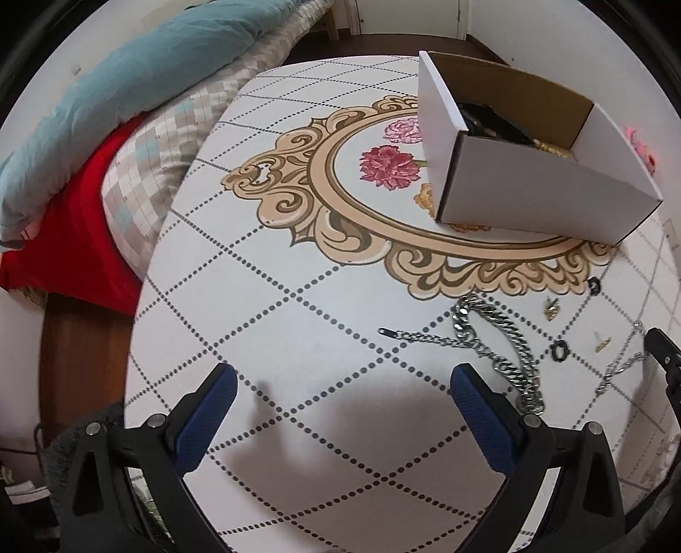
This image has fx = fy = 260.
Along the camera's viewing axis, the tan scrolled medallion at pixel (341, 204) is 16.4 centimetres out.
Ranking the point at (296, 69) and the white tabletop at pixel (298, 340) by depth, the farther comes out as the point at (296, 69).
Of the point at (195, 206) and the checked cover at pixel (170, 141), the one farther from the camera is the checked cover at pixel (170, 141).
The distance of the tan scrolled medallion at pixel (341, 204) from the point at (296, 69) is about 27.4 centimetres.
